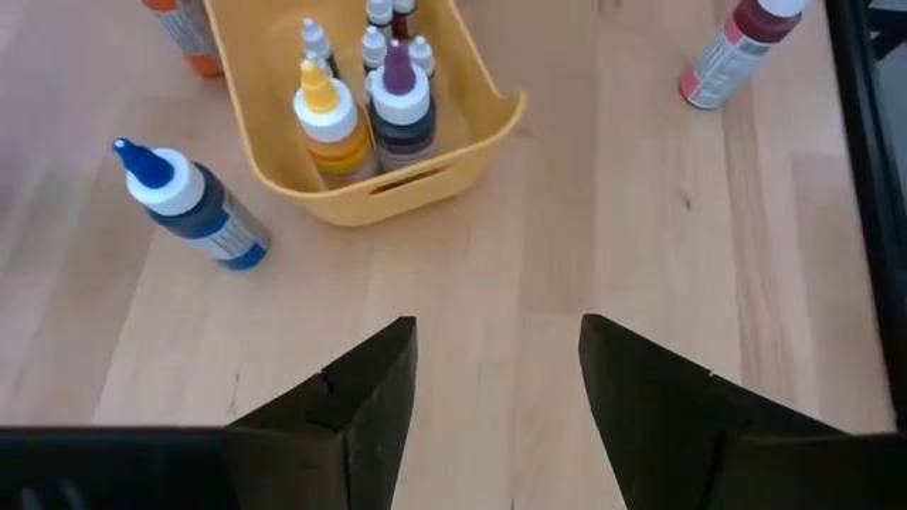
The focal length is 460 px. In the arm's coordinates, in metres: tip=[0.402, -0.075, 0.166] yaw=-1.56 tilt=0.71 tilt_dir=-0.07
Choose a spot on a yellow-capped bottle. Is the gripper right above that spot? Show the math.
Yellow-capped bottle: at (326, 121)
Spot straight below the gripper: (458, 396)
Offset right in the picture ≈ -0.066 m
Offset up in the picture ≈ 0.113 m
Picture right, in the arm's axes = (cos(yaw), sin(yaw)) = (cos(-1.56), sin(-1.56)) = (0.011, -1.000)
Picture up, in the arm's axes = (-sin(yaw), cos(yaw)) = (1.000, 0.011)
Move = offset right · picture right + offset up · picture up = -0.066 · (0.011, -1.000) + 0.113 · (1.000, 0.011) = (0.112, 0.067) m
New position = tip + move = (0.402, -0.075) + (0.112, 0.067) = (0.514, -0.008) m
Length of the move = √(0.112² + 0.067²) = 0.131 m
Lined up (within 0.02 m)? 0.131 ≥ 0.02, so no
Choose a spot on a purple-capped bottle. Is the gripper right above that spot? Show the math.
Purple-capped bottle: at (401, 105)
Spot straight below the gripper: (458, 396)
Offset right in the picture ≈ -0.033 m
Offset up in the picture ≈ 0.123 m
Picture right, in the arm's axes = (cos(yaw), sin(yaw)) = (cos(-1.56), sin(-1.56)) = (0.011, -1.000)
Picture up, in the arm's axes = (-sin(yaw), cos(yaw)) = (1.000, 0.011)
Move = offset right · picture right + offset up · picture up = -0.033 · (0.011, -1.000) + 0.123 · (1.000, 0.011) = (0.123, 0.034) m
New position = tip + move = (0.402, -0.075) + (0.123, 0.034) = (0.525, -0.041) m
Length of the move = √(0.123² + 0.034²) = 0.128 m
Lined up (within 0.02 m)? 0.128 ≥ 0.02, so no
